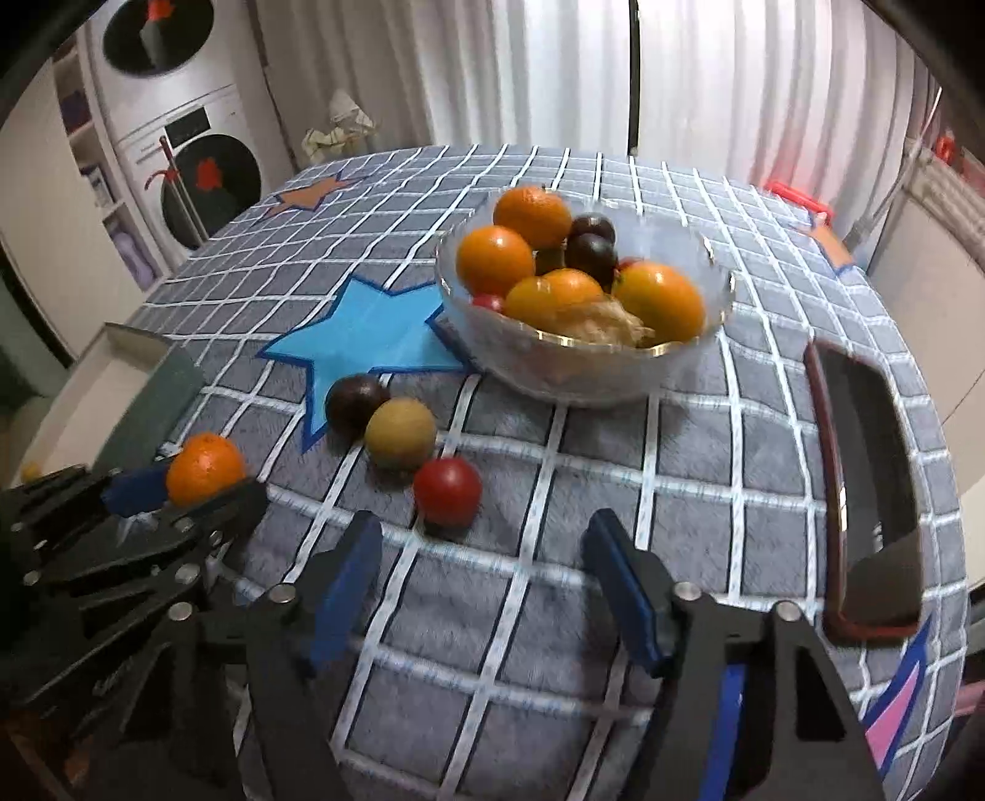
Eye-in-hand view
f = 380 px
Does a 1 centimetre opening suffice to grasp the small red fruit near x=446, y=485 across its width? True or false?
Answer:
False.
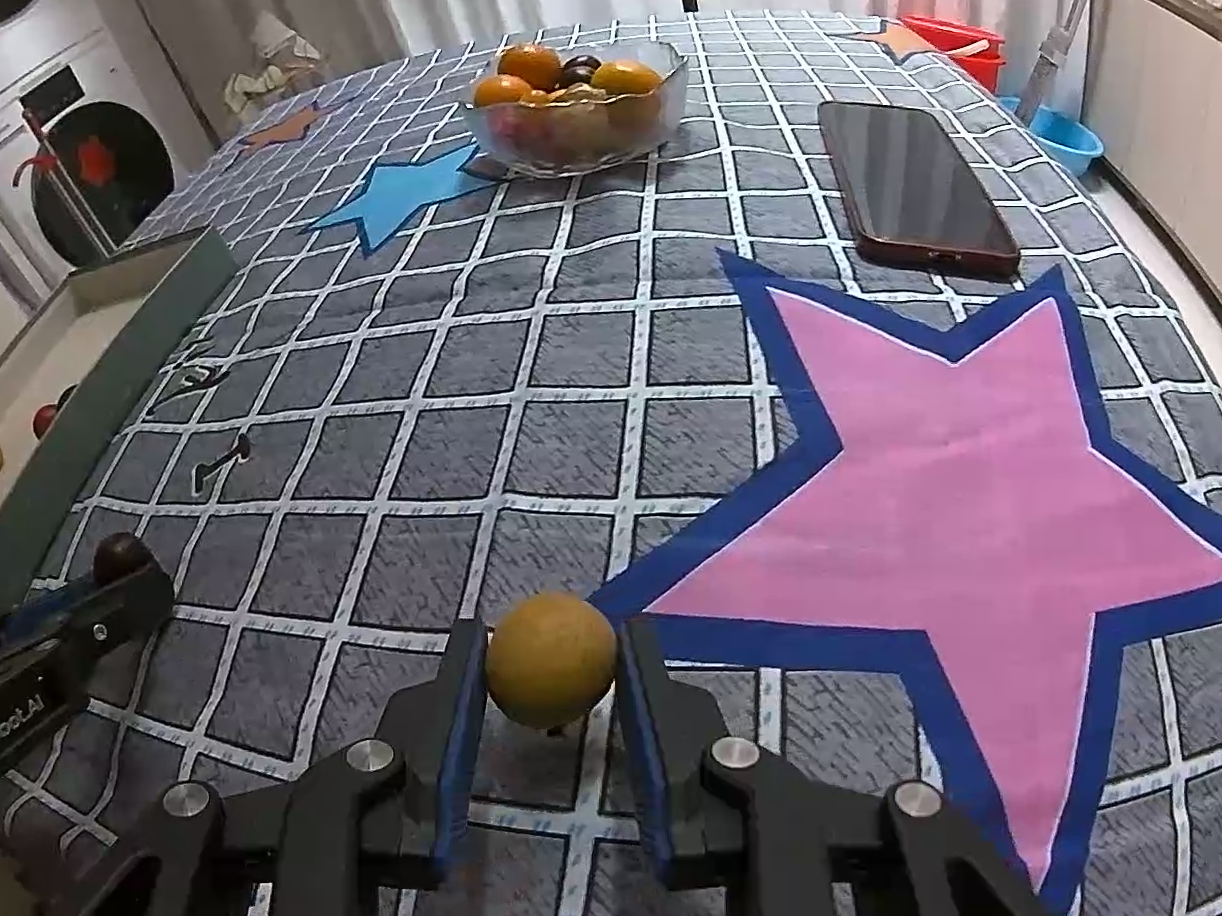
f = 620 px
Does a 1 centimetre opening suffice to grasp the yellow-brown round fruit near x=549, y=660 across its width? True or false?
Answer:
False.
